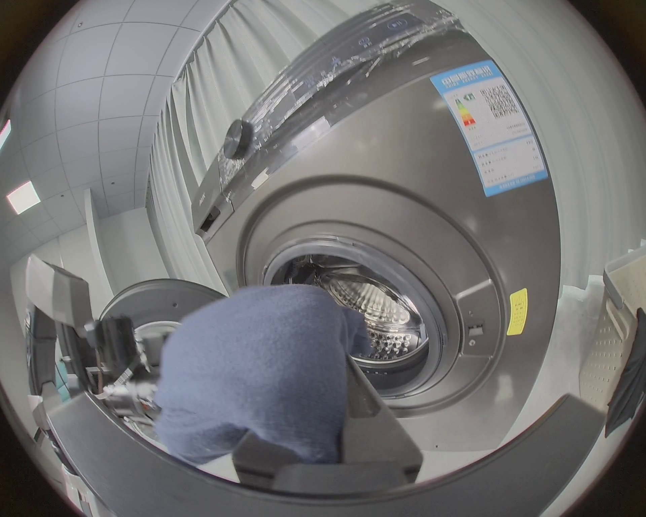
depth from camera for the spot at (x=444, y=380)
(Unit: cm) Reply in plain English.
The spot at (x=444, y=380) appears at a camera distance of 18.4 cm.
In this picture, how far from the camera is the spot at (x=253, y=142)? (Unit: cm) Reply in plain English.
The spot at (x=253, y=142) lies at roughly 19.4 cm from the camera.
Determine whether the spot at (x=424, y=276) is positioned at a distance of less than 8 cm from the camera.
No
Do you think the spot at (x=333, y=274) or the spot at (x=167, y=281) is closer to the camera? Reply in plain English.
The spot at (x=333, y=274) and the spot at (x=167, y=281) differ in depth, and the closer of them is the spot at (x=167, y=281).
